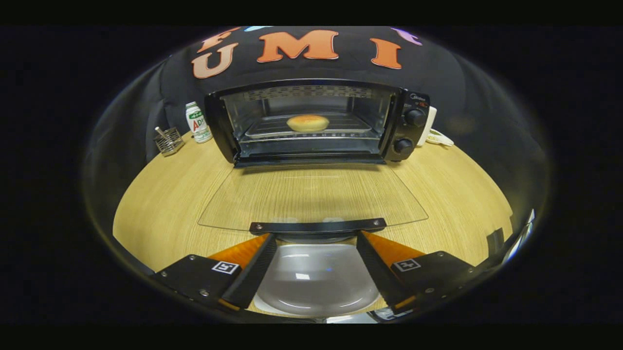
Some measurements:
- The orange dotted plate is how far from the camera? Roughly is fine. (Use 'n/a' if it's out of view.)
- n/a
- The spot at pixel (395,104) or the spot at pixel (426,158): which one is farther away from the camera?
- The spot at pixel (426,158)
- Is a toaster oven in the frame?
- Yes
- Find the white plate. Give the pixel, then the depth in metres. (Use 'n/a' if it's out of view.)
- (316,282), 0.14 metres
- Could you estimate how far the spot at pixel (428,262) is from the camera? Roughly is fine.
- 0.07 metres
